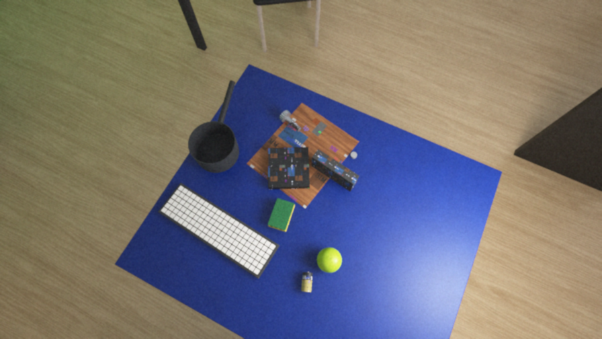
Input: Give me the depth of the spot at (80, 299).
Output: Depth: 1.96 m.
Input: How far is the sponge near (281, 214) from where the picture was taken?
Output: It's 1.23 m away.
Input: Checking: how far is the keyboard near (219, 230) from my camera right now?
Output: The keyboard near (219, 230) sits about 1.22 m away.
